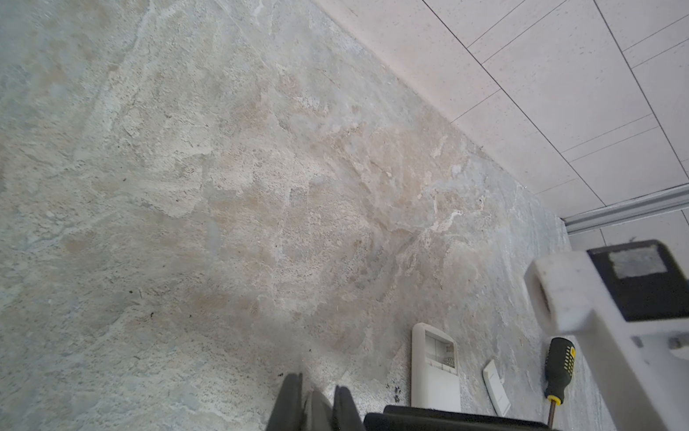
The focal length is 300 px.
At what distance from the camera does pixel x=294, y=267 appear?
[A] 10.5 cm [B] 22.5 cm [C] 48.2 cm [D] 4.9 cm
B
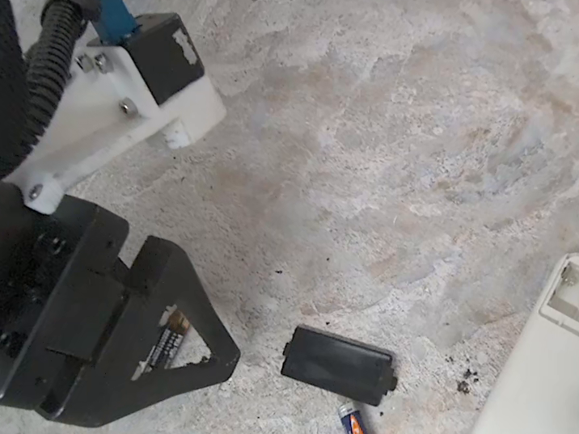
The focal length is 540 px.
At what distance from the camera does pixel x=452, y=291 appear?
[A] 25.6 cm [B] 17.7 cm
A
